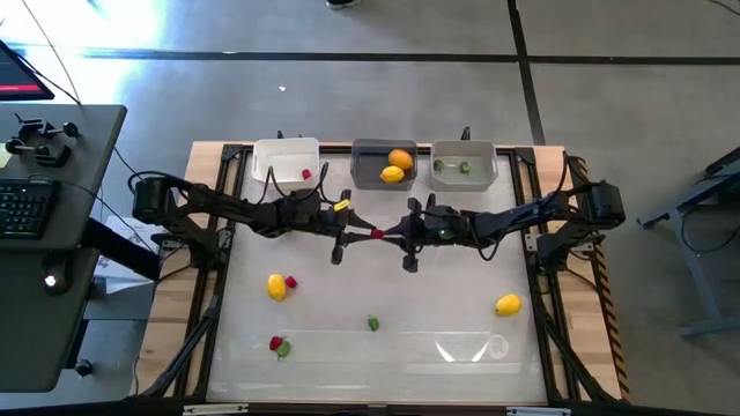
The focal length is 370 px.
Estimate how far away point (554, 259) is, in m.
0.896
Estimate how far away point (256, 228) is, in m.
0.829
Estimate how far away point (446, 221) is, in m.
0.786
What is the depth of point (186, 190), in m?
0.733
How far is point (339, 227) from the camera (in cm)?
82.3
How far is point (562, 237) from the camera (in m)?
0.838
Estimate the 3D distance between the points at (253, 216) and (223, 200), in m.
0.077
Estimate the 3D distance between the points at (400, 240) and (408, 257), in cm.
4.7
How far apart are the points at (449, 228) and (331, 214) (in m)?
0.267
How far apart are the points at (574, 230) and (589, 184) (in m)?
0.125
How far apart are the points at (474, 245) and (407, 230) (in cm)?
15.2
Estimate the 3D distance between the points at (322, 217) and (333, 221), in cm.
5.4
